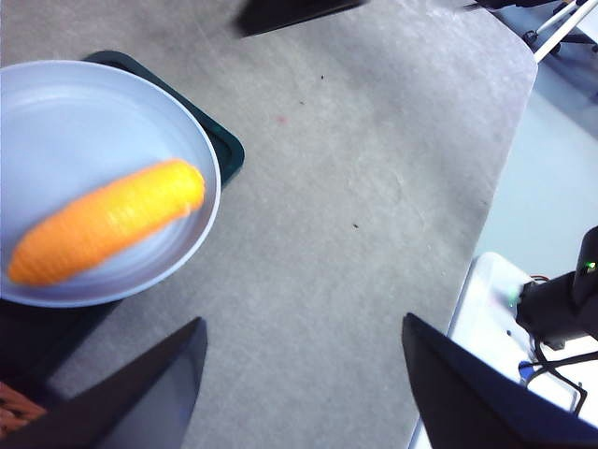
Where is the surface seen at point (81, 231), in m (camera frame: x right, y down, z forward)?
(-0.149, 0.004, 0.284)

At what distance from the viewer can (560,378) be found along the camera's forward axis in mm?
419

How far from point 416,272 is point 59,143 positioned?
0.336 m

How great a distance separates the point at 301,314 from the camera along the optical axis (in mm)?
359

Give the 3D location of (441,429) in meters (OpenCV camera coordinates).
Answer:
(0.030, 0.046, 0.095)

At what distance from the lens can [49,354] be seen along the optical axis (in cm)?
27.5

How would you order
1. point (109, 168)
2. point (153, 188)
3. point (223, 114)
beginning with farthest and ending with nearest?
1. point (223, 114)
2. point (109, 168)
3. point (153, 188)

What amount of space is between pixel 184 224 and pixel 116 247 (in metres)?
0.055

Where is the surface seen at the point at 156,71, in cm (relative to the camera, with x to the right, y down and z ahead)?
(-14.3, -14.7, 40.8)

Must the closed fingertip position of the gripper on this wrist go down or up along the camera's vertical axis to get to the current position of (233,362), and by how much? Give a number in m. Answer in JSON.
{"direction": "down", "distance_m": 0.074}

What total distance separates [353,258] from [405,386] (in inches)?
4.75

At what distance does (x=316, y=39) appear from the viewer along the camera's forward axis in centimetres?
52.0

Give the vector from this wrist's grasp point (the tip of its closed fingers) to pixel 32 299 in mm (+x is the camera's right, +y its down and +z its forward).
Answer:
(-167, 16, 135)

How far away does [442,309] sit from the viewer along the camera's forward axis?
1.370 feet

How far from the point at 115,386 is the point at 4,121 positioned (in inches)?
12.92

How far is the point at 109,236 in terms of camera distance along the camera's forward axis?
11.59 inches

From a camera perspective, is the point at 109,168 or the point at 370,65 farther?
the point at 370,65

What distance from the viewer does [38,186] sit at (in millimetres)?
313

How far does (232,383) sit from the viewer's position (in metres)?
0.315

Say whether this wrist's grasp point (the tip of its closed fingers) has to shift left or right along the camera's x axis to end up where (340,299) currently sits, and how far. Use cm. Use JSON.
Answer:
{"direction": "right", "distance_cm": 3.0}

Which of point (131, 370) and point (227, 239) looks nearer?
point (131, 370)

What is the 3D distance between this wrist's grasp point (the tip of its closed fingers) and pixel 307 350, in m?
0.236

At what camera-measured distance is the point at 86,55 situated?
386mm

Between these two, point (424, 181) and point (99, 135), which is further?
point (424, 181)

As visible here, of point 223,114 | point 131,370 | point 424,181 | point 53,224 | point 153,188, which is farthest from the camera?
point 424,181

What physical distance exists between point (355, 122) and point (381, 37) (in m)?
0.167

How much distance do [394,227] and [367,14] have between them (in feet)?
1.067
